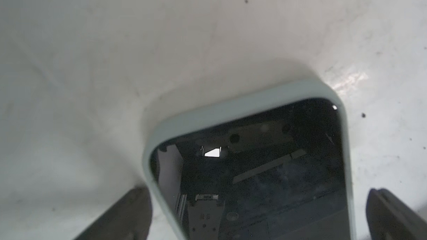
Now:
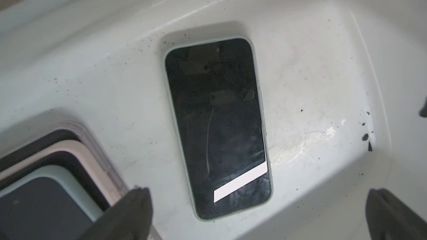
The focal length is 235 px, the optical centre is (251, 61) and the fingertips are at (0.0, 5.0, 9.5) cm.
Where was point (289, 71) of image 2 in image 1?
[342, 37]
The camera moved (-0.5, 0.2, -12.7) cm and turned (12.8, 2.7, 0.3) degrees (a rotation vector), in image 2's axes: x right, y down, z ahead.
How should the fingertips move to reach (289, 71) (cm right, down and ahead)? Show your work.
Match in image 1: (342, 37)
Lens distortion: small
Corrected for the turn = (342, 37) rotated by (-12.8, -2.7, -0.3) degrees = (330, 89)
Parallax in x = 330 − 289 = 41 px
Pixels from centre = 330 − 251 = 79 px
Depth = (focal length × move right − pixels from centre × move ahead) ÷ parallax = (235 × (-0.5) − 79 × (-12.7)) ÷ 41 = (-117.5 − (-1003.3)) ÷ 41 = 885.8 ÷ 41 = 21.6 cm
Right of the camera = (x − centre x) × depth ÷ focal length = (289 − 251) × 21.6 ÷ 235 = 3.5 cm
Down from the camera = (y − centre y) × depth ÷ focal length = (71 − 61) × 21.6 ÷ 235 = 0.9 cm
Offset = (right, down, depth) − fingertips = (3.5, 0.9, 21.6) − (0.0, 5.0, 9.5) = (3.5, -4.1, 12.1) cm
Between the fingers? no
